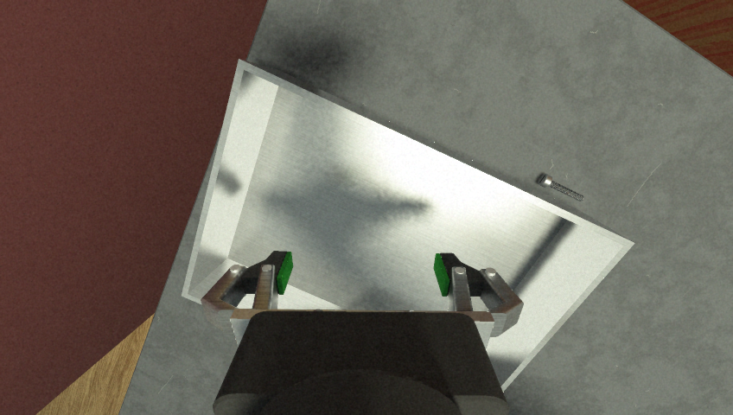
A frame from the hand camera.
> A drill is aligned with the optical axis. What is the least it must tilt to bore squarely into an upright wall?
70°
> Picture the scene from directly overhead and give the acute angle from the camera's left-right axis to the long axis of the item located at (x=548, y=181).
25°
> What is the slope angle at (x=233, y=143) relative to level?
90°
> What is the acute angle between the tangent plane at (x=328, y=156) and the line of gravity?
90°
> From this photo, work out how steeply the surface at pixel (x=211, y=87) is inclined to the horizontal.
90°
